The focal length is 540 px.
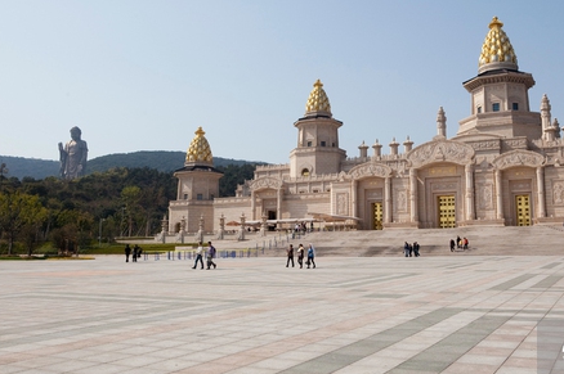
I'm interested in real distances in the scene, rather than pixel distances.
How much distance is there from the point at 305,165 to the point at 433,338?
2304 inches

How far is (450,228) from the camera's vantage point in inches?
1815

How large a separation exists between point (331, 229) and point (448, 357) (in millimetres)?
48923

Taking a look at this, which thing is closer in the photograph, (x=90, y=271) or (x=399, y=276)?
(x=399, y=276)

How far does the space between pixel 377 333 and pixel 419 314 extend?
198 cm

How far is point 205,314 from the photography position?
1056 cm

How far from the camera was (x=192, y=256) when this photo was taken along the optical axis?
41927 millimetres

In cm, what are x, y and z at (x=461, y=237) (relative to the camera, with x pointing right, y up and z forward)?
(1339, -376, 3913)

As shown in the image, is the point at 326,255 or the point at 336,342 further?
the point at 326,255

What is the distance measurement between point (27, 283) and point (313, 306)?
41.1ft

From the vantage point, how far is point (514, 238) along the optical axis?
3655 centimetres

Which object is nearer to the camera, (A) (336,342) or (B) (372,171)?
(A) (336,342)

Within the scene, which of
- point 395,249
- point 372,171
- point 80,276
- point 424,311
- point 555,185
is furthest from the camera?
point 372,171

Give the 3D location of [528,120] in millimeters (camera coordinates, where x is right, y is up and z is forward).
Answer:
(25753, 6961, 53863)

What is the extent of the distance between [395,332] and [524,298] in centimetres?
483

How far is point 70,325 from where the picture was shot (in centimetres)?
968

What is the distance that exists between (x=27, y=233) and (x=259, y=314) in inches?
1775

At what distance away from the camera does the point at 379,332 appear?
8.13m

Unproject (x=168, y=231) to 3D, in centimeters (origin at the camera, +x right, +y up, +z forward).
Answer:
(-1460, -582, 7193)

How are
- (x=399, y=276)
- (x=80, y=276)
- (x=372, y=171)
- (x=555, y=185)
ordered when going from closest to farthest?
(x=399, y=276) < (x=80, y=276) < (x=555, y=185) < (x=372, y=171)

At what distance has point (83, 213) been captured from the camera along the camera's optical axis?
250ft

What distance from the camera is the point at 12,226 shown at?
176ft

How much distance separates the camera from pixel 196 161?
73.7m
